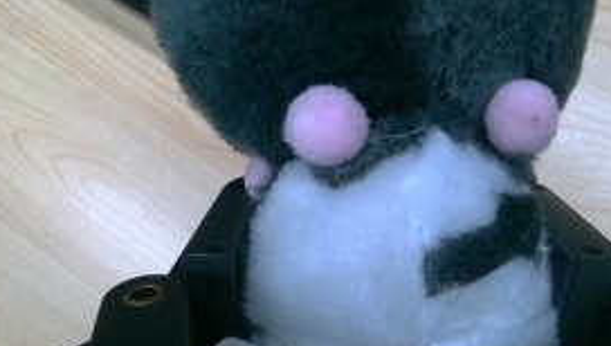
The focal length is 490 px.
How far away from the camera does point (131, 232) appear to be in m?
0.27

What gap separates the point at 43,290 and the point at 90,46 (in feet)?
0.45

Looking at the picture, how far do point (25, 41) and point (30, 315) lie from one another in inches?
6.06

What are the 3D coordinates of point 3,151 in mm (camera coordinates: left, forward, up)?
(169, 286, 12)

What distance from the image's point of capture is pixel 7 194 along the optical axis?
283mm

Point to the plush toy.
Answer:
(394, 203)

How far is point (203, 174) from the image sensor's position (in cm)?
26.4

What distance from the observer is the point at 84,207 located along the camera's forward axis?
0.27 meters

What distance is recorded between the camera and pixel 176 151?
0.27 m

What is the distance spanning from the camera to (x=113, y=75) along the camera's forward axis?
0.28 metres

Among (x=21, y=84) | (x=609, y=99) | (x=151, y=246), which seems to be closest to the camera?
(x=609, y=99)

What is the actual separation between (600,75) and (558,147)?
0.137 feet

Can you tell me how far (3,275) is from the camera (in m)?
0.28

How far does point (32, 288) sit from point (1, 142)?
0.276 feet

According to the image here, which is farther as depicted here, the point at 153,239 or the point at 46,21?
the point at 46,21

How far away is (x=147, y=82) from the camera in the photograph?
0.28 meters

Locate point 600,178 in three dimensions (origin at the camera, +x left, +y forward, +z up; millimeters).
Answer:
(-146, 229, -3)

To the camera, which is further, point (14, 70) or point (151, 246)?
point (14, 70)
